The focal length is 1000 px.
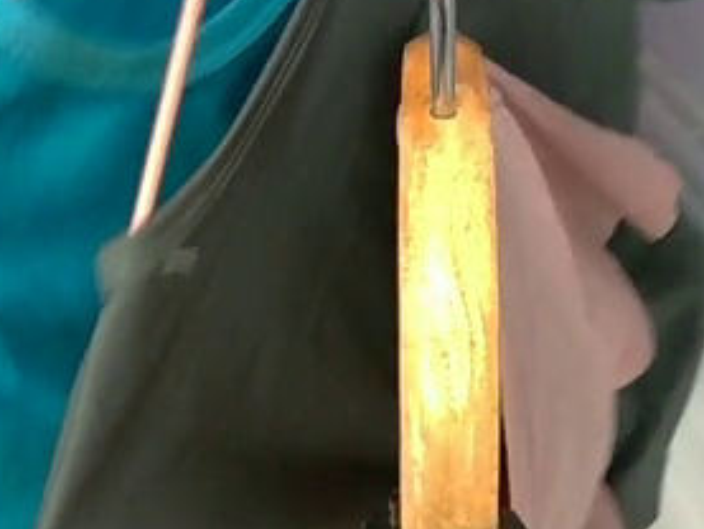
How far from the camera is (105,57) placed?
291 millimetres

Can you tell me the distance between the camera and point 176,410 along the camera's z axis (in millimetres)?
296

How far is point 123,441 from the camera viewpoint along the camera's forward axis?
28.4 cm

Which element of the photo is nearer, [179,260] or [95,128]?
[179,260]

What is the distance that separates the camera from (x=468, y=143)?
0.12 meters

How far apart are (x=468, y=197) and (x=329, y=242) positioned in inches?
8.53

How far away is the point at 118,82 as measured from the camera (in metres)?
0.30

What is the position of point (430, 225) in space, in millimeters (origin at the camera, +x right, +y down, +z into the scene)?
(9, -4, 115)

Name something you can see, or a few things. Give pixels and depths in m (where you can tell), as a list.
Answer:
- dark grey shirt (247, 415): 0.325 m
- hanger (451, 364)

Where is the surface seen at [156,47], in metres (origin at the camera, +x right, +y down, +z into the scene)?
(-0.056, -0.062, 0.306)

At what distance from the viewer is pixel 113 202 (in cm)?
31.4

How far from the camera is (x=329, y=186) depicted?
1.049 ft

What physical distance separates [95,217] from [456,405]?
0.22m

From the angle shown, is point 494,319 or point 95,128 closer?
point 494,319

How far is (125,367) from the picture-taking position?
0.27 m

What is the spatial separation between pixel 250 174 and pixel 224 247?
0.02 meters

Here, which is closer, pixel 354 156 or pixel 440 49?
pixel 440 49

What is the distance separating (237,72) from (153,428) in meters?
0.12
